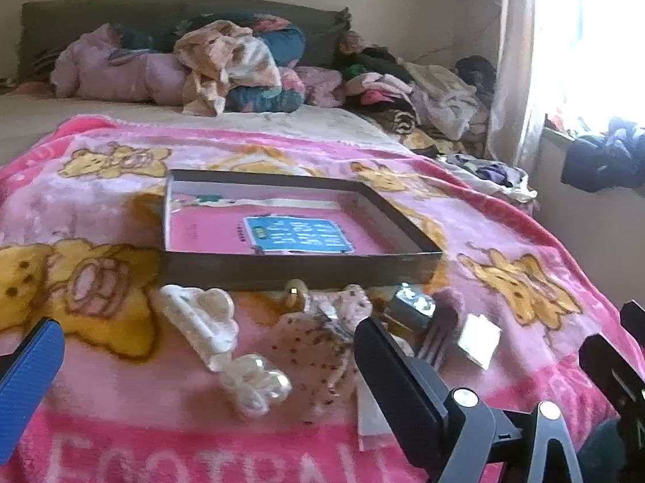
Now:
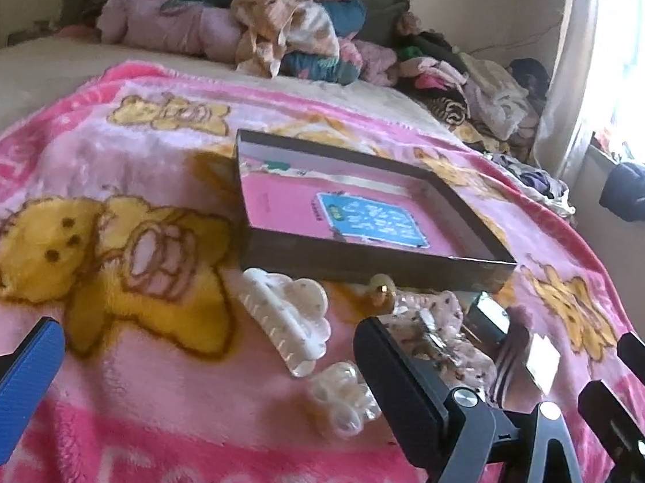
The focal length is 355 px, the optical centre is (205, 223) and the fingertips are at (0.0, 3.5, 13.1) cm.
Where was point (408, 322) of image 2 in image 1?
[312, 315]
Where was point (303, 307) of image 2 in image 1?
[213, 312]
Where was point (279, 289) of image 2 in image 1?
[192, 300]
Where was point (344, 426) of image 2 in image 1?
[250, 406]
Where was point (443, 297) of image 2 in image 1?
[349, 290]
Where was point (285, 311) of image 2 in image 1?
[195, 316]
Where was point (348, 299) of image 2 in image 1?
[265, 304]
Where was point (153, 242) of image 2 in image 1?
[92, 274]
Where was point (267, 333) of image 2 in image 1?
[185, 336]
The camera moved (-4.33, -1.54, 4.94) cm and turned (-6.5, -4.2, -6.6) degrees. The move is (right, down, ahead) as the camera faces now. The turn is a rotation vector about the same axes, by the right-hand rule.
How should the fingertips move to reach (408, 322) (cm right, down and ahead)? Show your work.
Match in image 1: (312, 315)
Lens distortion: too large to triangulate
Depth by eye ≈ 19.9 cm
Right of the camera ≈ 13.3 cm
Down from the camera ≈ 6.5 cm
Offset = (right, down, depth) − fingertips = (13.3, 6.5, 19.9) − (0.0, 3.5, 13.1) = (13.3, 3.0, 6.8) cm
Between the fingers? no
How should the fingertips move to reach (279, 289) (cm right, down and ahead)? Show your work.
Match in image 1: (192, 300)
Lens distortion: small
Corrected for the turn = (192, 300) rotated by (6.5, 4.2, 6.6) degrees = (212, 258)
Parallax in x = 212 − 279 = -67 px
Pixels from centre = 212 − 205 = 7 px
Depth = (focal length × move right − pixels from centre × move ahead) ÷ parallax = (355 × (-4.33) − 7 × 4.94) ÷ (-67) = (-1537.15 − 34.58) ÷ (-67) = -1571.73 ÷ (-67) = 23.5 cm
Right of the camera ≈ 5.0 cm
Down from the camera ≈ 4.5 cm
Offset = (right, down, depth) − fingertips = (5.0, 4.5, 23.5) − (0.0, 3.5, 13.1) = (5.0, 1.0, 10.4) cm
Between the fingers? no
